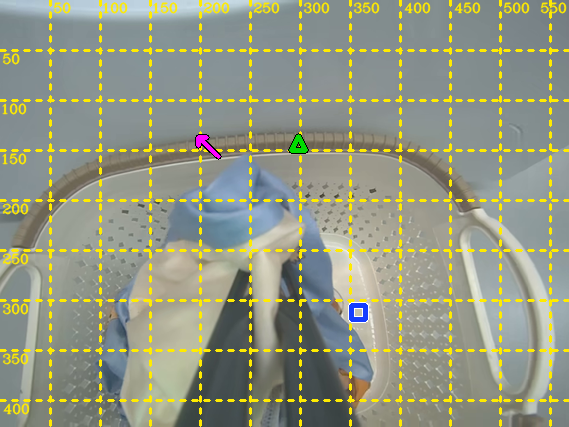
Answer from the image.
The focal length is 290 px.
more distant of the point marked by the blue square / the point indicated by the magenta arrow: point marked by the blue square
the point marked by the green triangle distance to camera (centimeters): 19
